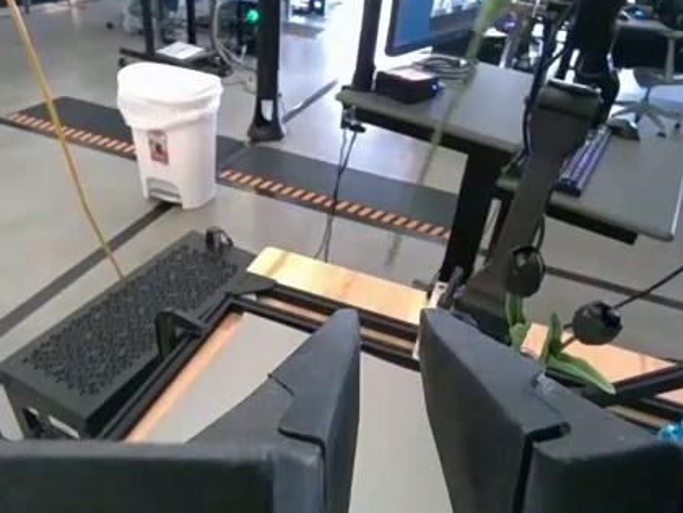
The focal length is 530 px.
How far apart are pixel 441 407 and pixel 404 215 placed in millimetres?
2688

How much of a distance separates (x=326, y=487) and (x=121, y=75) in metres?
2.613

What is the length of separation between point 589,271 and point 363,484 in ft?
7.449

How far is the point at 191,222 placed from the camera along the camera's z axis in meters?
2.524

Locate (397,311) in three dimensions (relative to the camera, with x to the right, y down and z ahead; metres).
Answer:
(0.087, 0.086, 0.827)

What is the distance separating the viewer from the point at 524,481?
0.061 metres

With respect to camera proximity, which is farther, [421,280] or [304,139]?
[304,139]

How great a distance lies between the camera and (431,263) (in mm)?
2419

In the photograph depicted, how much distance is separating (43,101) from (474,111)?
3.361 meters

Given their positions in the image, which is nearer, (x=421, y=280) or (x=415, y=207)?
(x=421, y=280)

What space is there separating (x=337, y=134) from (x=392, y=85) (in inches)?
93.15

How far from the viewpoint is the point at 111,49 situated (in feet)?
15.066

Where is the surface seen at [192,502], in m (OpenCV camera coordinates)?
(-0.010, 0.017, 0.036)

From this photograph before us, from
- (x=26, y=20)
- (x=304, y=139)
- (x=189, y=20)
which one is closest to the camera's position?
(x=304, y=139)

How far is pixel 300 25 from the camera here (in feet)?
17.902

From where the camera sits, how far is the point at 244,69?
436.9 centimetres

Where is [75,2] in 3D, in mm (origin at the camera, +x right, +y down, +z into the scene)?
(-2830, -2699, 5534)

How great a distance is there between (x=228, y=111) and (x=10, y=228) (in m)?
1.755

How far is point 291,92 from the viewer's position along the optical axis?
13.290 feet

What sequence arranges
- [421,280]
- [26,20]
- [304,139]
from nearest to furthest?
[421,280], [304,139], [26,20]

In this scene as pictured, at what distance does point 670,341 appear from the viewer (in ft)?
7.093

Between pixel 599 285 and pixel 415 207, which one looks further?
pixel 415 207

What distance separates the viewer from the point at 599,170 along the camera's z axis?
3.911 ft
